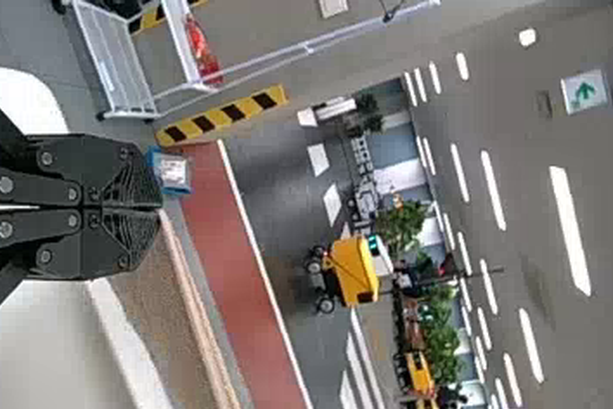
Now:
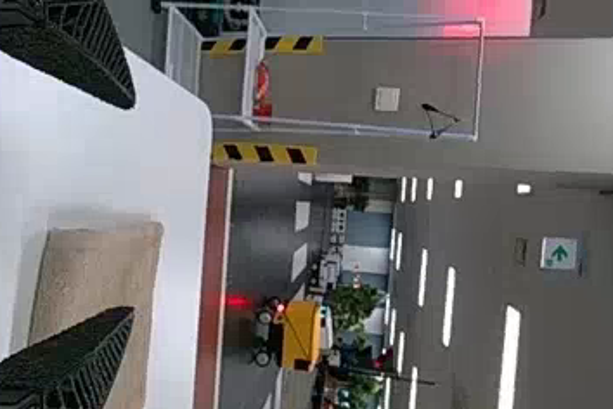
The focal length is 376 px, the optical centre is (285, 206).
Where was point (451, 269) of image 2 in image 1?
[483, 153]
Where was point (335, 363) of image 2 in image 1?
[406, 283]
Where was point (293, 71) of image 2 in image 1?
[226, 15]
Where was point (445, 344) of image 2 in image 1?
[502, 227]
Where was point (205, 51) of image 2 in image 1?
[134, 32]
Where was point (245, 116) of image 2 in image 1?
[192, 82]
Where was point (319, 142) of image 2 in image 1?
[280, 78]
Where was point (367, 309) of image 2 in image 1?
[417, 223]
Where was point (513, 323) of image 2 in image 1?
[560, 181]
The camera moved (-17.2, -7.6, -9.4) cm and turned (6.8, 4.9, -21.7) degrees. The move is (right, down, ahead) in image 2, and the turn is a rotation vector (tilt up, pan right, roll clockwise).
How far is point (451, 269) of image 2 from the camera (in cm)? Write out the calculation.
Match in image 1: (483, 153)
Lens distortion: small
Without the rotation = (483, 153) rotated by (-6.8, -4.9, 21.7) degrees = (442, 266)
Disparity in x = 442 - 451 = -9 px, too small to triangulate
Estimated depth ≈ 624.2 cm
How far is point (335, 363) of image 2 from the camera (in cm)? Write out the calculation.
Match in image 1: (406, 283)
Lens distortion: small
Without the rotation = (406, 283) rotated by (-6.8, -4.9, 21.7) degrees = (330, 362)
Disparity in x = 330 - 335 = -5 px, too small to triangulate
Estimated depth ≈ 1259.0 cm
